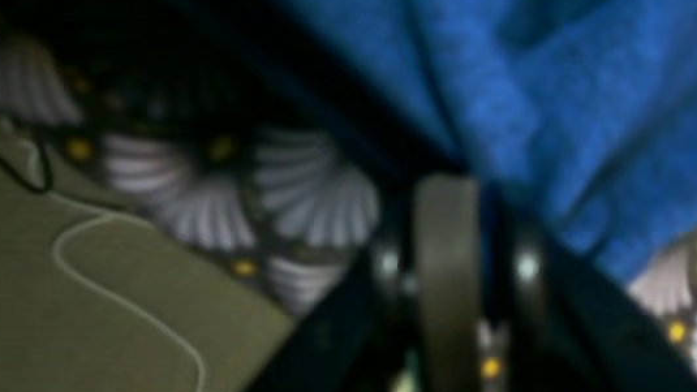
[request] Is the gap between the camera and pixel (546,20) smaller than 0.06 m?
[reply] nope
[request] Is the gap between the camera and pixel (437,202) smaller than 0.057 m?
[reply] nope
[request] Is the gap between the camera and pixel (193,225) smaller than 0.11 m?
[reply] nope
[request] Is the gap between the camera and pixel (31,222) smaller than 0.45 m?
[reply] nope
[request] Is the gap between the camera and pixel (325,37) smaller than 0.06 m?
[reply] nope
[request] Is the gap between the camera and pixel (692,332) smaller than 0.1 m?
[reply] nope
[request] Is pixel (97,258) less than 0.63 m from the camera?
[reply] nope
